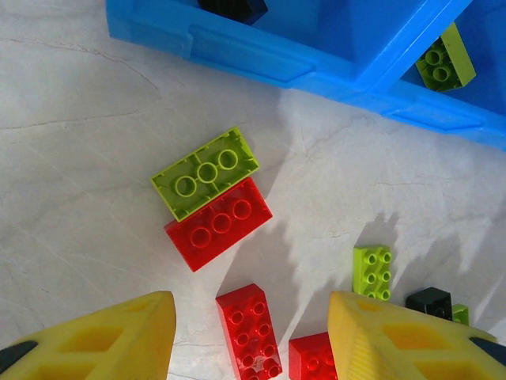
Input: To be placed on the red lego at [243, 308], does the lime green brick at [220, 164] have to go down or up in the frame?
Output: Down
Input: Quick one: the lime green brick at [220, 164] wider than 2 centimeters? Answer yes or no.
Output: Yes
